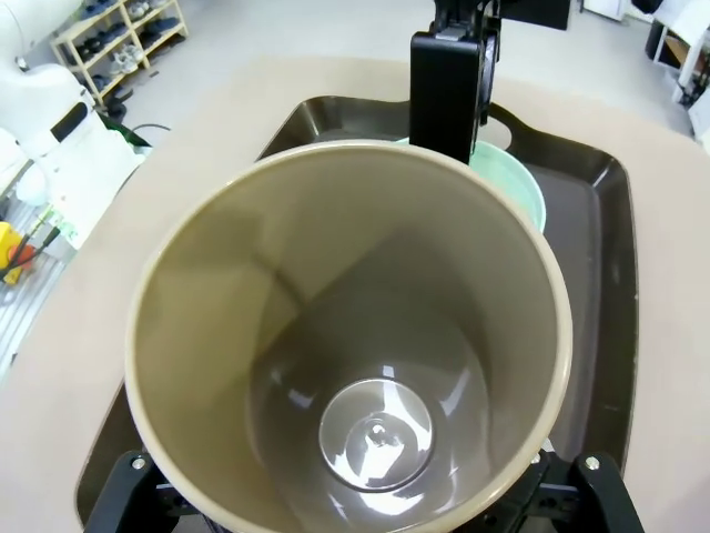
sensor-to-pixel 358,67 distance:
416 mm
pixel 607,268 camera distance:
246 mm
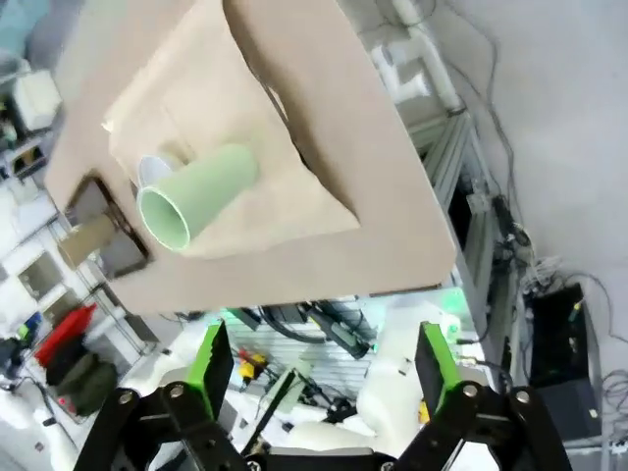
sensor-to-pixel 473,88 distance:
1050 mm
pixel 267,379 camera distance:
1163 mm
